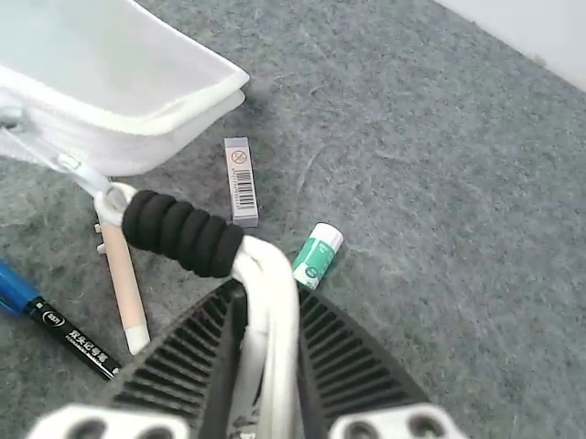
quick q: the small barcoded stick located at (240, 179) farther from cam than the spot at pixel (81, 278)? -> yep
Say the depth of the spot at pixel (12, 390). [millimetres] Just the number. -> 212
Is the spot at pixel (389, 310) nearer to the camera than the spot at pixel (318, 337), or the other way round? -> spot at pixel (318, 337)
Using depth, how far is the spot at pixel (81, 278) from the spot at pixel (290, 47) (millimetres)? Just the number. -> 239
Straight-line distance, the small barcoded stick located at (240, 179) to the spot at pixel (369, 88) (millimetres)? Just the number. -> 141
From this vantage point, how far off is the spot at pixel (290, 47) (millimetres)? Just the number. -> 345
